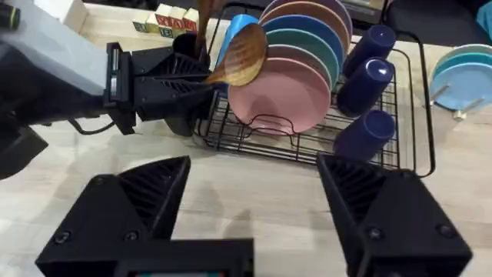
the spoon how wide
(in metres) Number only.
0.073
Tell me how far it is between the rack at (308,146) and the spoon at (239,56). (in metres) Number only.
0.278
